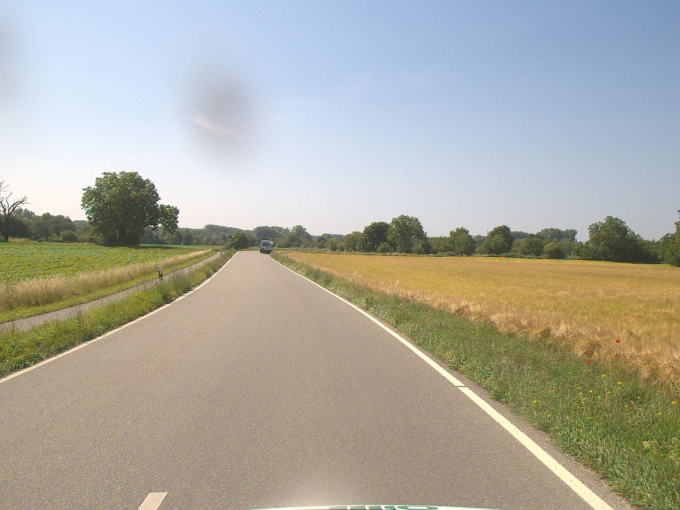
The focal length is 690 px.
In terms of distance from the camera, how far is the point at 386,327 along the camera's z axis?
15.3 meters

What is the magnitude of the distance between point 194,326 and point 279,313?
3573mm

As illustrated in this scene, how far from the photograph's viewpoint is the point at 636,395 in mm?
7228

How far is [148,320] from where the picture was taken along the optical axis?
54.7 ft

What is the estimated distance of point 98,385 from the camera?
848cm

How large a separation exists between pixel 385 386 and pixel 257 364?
2397 millimetres

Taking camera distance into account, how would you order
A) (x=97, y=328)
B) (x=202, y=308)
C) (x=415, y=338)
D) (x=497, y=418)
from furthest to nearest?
(x=202, y=308) → (x=97, y=328) → (x=415, y=338) → (x=497, y=418)

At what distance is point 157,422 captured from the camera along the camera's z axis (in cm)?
655

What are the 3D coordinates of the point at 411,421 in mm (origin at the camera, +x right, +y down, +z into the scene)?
(671, 1488, 6424)

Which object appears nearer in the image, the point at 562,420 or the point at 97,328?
the point at 562,420

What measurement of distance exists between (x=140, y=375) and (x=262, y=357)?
6.66 ft

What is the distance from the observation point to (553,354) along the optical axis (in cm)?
1039

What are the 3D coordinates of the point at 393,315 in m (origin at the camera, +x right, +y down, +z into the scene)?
(1.25, 1.33, 15.96)

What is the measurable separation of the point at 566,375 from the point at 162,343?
7176 millimetres

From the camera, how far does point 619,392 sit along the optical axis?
23.7 feet

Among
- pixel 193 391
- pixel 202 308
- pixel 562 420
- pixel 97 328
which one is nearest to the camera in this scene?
pixel 562 420

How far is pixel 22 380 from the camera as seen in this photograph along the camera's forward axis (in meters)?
8.97

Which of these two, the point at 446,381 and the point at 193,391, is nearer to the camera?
the point at 193,391

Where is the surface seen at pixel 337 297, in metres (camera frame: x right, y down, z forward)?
(-0.10, 1.52, 25.96)

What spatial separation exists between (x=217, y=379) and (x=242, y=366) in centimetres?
101

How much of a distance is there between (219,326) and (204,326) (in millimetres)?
322

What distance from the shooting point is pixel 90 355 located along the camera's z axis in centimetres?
1109

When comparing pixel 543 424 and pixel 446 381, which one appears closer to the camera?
pixel 543 424
